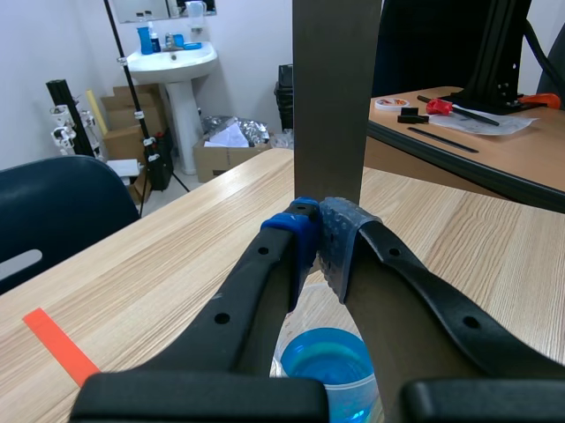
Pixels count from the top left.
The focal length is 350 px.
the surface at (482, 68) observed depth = 85.3 centimeters
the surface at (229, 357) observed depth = 5.8 centimeters
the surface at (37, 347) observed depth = 35.3 centimeters
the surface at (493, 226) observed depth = 47.8 centimeters
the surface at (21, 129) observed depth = 170.5 centimeters
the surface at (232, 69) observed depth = 237.3 centimeters
